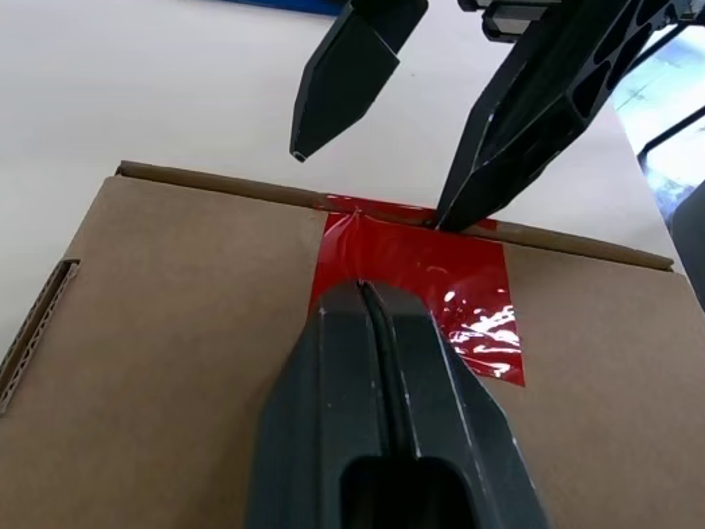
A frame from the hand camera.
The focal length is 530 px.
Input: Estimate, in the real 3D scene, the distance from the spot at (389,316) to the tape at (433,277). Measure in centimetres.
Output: around 4.5 cm
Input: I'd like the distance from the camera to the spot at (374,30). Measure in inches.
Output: around 6.8 in
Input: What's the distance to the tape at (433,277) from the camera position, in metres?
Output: around 0.118 m
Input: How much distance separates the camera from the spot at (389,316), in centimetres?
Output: around 7.5 cm
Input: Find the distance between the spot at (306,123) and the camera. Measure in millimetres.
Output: around 169 mm
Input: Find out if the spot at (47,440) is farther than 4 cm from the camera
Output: yes
